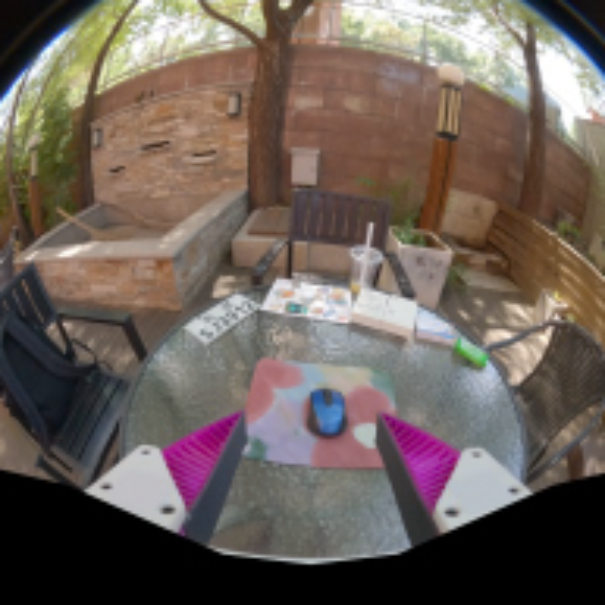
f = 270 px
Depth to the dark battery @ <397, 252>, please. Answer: I don't see any dark battery in this image.
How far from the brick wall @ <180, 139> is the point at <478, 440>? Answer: Close to 12.2 feet.
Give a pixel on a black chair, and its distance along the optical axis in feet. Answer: <92, 418>, 2.0 feet
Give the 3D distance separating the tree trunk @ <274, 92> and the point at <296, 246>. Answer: Best guess: 6.1 feet.
